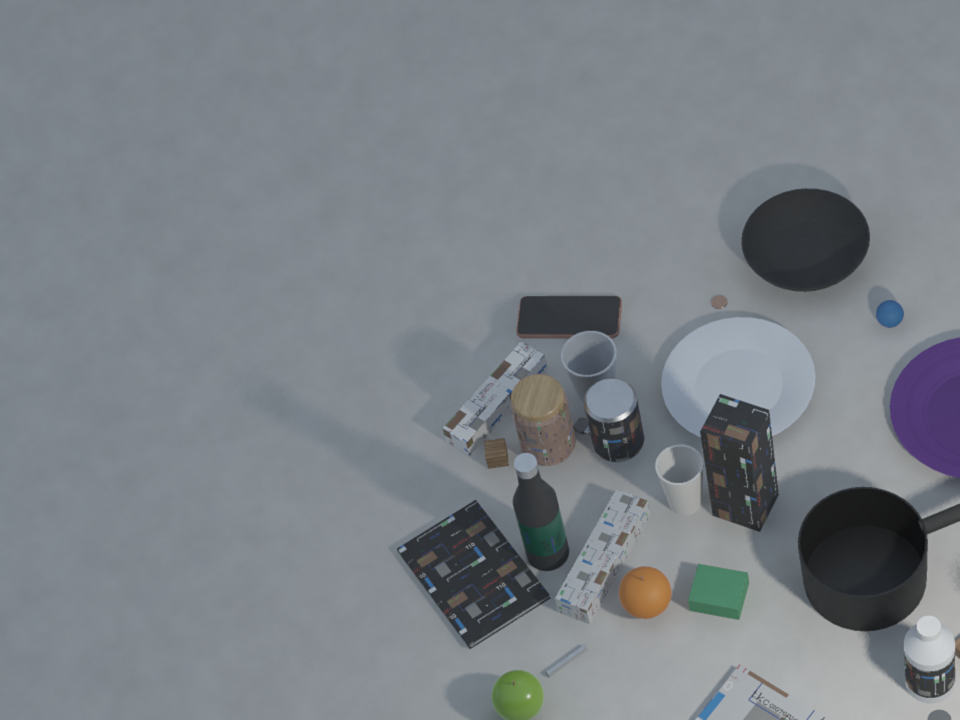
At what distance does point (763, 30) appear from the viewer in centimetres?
417.1

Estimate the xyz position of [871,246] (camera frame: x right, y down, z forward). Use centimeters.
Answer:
(57.3, -16.6, 390.1)

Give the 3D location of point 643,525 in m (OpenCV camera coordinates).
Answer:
(0.226, 0.228, 3.681)

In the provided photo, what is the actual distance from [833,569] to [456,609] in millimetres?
514

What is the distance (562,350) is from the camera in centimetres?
376.6

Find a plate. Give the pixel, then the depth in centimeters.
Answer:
[738,371], 380.5 centimeters

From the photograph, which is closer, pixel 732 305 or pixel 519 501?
pixel 519 501

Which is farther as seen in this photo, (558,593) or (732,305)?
(732,305)

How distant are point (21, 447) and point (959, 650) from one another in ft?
4.584

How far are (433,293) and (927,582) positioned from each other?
876mm

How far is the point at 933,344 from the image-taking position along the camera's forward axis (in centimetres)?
378.6

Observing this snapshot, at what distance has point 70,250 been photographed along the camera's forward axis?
412.7 cm

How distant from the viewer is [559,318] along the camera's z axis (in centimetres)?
390.1

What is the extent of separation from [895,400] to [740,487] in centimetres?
29.3

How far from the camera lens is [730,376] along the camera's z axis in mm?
3802

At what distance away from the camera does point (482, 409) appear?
3796 millimetres

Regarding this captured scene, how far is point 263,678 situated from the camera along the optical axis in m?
3.639

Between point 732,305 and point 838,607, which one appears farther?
point 732,305
